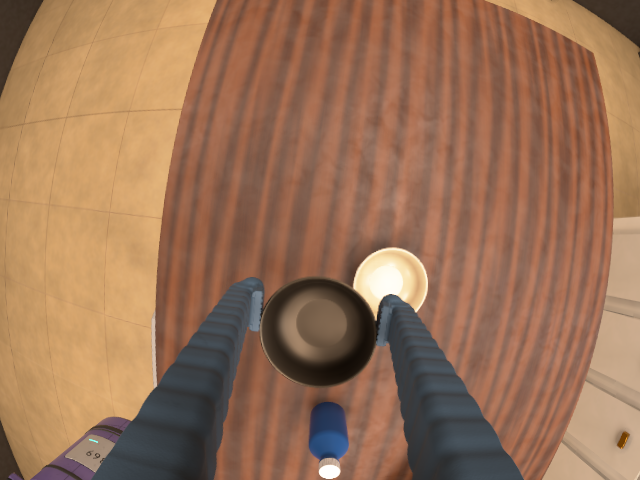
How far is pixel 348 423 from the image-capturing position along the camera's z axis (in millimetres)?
467

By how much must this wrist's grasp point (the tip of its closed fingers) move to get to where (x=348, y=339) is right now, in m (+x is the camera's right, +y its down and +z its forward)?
(0.029, 0.032, 0.006)

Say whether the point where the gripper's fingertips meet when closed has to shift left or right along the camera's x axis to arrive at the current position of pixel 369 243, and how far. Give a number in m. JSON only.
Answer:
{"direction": "right", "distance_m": 0.076}

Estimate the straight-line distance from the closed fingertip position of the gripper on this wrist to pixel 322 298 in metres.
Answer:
0.016

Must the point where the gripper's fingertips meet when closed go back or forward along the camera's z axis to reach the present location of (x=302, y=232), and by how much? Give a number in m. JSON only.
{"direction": "forward", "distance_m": 0.170}

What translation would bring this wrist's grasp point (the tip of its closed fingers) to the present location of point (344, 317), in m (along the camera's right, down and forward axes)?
(0.025, 0.009, 0.009)

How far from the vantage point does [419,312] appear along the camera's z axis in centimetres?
46.5

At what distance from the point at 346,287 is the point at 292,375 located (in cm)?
10.3

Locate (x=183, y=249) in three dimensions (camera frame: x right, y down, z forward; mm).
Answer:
(-224, 16, 467)

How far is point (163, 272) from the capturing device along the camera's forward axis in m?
0.468

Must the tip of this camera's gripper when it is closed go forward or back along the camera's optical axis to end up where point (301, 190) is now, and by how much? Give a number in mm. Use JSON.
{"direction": "forward", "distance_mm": 170}

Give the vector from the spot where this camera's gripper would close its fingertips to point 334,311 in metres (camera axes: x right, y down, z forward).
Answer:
(0.014, 0.003, 0.010)

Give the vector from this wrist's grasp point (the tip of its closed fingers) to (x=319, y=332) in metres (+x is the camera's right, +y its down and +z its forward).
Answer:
(-0.001, 0.026, 0.012)

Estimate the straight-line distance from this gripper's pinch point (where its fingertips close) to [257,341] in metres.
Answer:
0.221

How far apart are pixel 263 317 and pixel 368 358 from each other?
10.4cm

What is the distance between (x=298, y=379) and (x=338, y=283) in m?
0.104

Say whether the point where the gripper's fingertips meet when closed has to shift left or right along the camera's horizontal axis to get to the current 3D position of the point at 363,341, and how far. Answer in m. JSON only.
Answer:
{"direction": "right", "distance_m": 0.042}

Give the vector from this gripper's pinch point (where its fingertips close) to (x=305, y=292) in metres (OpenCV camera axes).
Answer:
(-0.015, -0.018, 0.007)

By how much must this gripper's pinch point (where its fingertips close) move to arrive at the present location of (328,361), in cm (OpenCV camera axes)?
(0.8, 5.6, 0.4)

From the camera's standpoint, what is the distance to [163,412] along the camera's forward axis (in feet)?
0.226
